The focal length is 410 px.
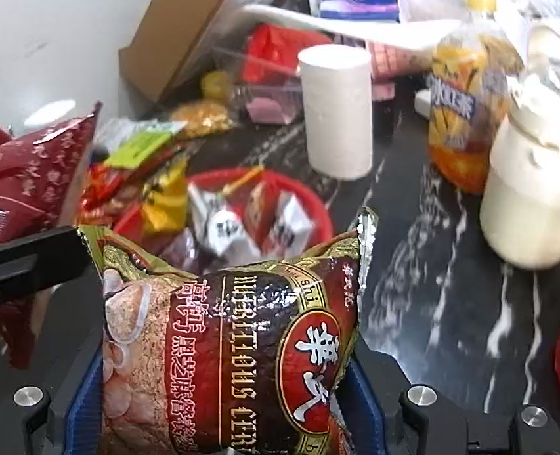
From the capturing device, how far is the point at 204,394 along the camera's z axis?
79 mm

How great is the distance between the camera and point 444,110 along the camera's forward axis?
374 millimetres

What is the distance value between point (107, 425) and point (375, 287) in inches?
10.56

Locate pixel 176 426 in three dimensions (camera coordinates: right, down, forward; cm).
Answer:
(-2.1, 4.3, 7.8)

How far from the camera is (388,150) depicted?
47.2 cm

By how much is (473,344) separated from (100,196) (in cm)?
41.0

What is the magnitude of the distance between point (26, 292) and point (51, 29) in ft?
1.687

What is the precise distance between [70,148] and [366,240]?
10.6 cm

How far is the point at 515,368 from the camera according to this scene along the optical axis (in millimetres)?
246

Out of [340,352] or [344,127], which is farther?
[344,127]

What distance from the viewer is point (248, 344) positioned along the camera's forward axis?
82 mm

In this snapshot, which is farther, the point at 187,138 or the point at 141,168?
the point at 187,138

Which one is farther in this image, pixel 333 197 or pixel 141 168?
pixel 141 168

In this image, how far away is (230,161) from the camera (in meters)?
0.493

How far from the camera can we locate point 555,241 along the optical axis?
27.5cm

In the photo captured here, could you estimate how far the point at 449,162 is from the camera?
397 mm

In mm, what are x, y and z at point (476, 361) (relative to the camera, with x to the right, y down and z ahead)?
(145, 97, 258)

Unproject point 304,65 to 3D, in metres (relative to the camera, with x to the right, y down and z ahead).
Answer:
(0.028, -0.159, 0.378)

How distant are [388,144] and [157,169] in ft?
0.966

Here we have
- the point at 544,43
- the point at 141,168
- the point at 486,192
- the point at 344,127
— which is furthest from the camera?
the point at 141,168

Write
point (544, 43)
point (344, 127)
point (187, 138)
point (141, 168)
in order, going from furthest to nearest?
1. point (187, 138)
2. point (141, 168)
3. point (344, 127)
4. point (544, 43)

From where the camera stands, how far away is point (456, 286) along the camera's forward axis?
31.1 cm

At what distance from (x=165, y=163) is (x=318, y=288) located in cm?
45.3
